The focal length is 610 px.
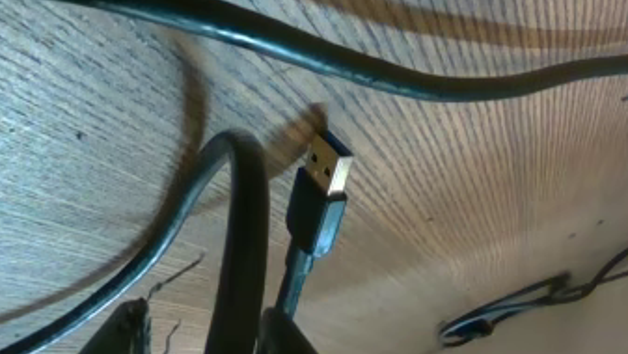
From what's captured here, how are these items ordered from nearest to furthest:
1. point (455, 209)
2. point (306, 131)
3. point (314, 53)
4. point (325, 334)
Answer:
point (314, 53)
point (306, 131)
point (455, 209)
point (325, 334)

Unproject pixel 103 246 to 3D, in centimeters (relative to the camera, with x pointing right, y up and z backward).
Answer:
(-5.7, -1.9, -15.9)

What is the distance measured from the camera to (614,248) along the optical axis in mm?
619

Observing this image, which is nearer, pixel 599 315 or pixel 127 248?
pixel 127 248

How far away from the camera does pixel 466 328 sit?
27.22 inches

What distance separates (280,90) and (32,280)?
0.289 feet

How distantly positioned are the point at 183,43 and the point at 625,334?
864 millimetres

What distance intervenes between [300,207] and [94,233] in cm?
5.5

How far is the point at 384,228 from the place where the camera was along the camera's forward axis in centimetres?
25.3

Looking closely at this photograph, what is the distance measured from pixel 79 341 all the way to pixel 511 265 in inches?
13.24

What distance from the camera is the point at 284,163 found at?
16.2 centimetres

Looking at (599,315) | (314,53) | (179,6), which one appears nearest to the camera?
(179,6)

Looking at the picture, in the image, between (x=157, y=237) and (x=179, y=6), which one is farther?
(x=157, y=237)

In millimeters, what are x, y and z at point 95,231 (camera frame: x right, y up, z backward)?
(-56, -14, -150)

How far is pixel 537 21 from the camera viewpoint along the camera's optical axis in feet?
0.504

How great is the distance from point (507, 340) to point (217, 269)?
0.742 metres

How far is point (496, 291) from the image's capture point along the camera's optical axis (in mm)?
559

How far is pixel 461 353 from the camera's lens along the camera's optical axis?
2.915 ft

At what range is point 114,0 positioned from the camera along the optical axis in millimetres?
78

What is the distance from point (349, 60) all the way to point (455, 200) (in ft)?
0.514

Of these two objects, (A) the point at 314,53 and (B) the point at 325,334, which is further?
(B) the point at 325,334

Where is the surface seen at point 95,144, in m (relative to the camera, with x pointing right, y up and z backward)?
(-0.044, 0.006, -0.117)

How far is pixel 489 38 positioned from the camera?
150 mm
